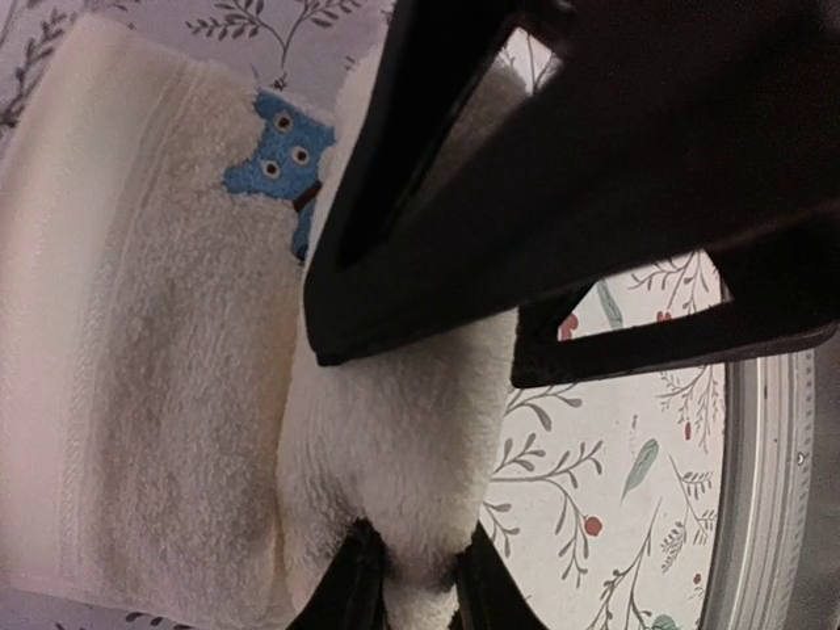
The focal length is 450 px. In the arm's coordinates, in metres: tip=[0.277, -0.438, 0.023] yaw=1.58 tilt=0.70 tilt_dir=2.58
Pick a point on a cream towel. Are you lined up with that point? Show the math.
Cream towel: at (150, 278)
Where the gripper would land if it went straight down: (417, 535)
Error right in the picture ≈ -0.060 m
Error up in the picture ≈ 0.059 m
Picture right, in the arm's axes = (cos(yaw), sin(yaw)) = (cos(1.58), sin(1.58)) = (-0.009, 1.000)
Picture up, in the arm's axes = (-sin(yaw), cos(yaw)) = (-1.000, -0.009)
Move = error right × picture right + error up × picture up = -0.060 × (-0.009, 1.000) + 0.059 × (-1.000, -0.009) = (-0.058, -0.061) m
Target = tip + move = (0.277, -0.438) + (-0.058, -0.061) = (0.219, -0.499) m
Distance to move = √((-0.058)² + (-0.061)²) = 0.084 m
Lined up (within 0.02 m)? 0.084 ≥ 0.02, so no
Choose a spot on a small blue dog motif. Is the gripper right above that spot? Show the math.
Small blue dog motif: at (281, 171)
Where the gripper would land if it went straight down: (417, 535)
Error right in the picture ≈ -0.030 m
Error up in the picture ≈ 0.090 m
Picture right, in the arm's axes = (cos(yaw), sin(yaw)) = (cos(1.58), sin(1.58)) = (-0.009, 1.000)
Picture up, in the arm's axes = (-sin(yaw), cos(yaw)) = (-1.000, -0.009)
Move = error right × picture right + error up × picture up = -0.030 × (-0.009, 1.000) + 0.090 × (-1.000, -0.009) = (-0.090, -0.031) m
Target = tip + move = (0.277, -0.438) + (-0.090, -0.031) = (0.187, -0.469) m
Distance to move = √((-0.090)² + (-0.031)²) = 0.095 m
Lined up (within 0.02 m)? 0.095 ≥ 0.02, so no
